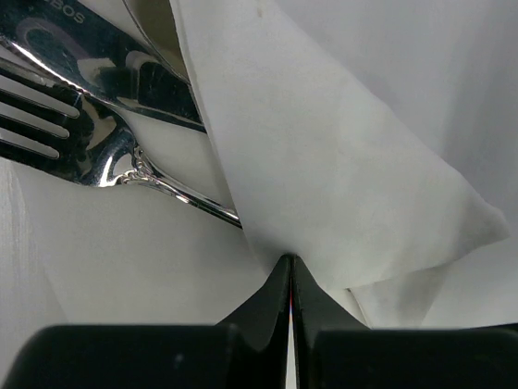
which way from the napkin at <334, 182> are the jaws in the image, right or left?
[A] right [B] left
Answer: B
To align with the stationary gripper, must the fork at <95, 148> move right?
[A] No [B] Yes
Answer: B
